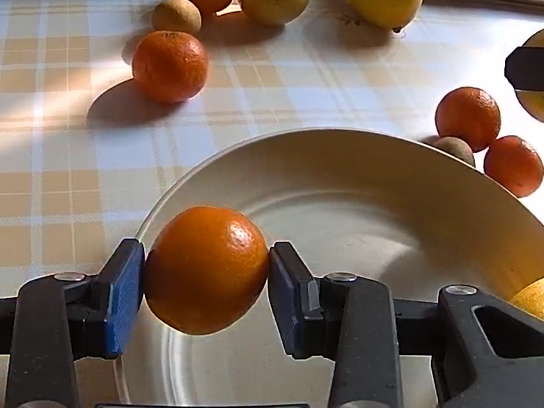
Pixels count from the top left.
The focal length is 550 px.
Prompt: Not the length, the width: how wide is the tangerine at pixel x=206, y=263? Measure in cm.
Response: around 3.0 centimeters

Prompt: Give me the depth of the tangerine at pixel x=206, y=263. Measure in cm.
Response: around 13.6 centimeters

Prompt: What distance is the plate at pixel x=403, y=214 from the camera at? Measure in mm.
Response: around 235 millimeters

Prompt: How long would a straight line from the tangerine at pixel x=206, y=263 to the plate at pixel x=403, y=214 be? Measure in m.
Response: around 0.133 meters

